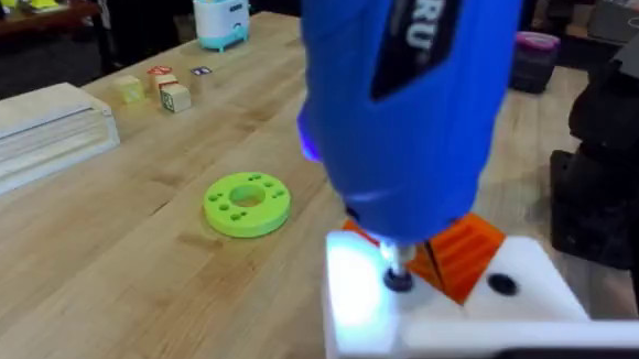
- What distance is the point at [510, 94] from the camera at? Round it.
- 71 cm
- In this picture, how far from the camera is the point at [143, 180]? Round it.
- 46 cm
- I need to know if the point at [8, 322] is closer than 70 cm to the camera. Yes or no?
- Yes
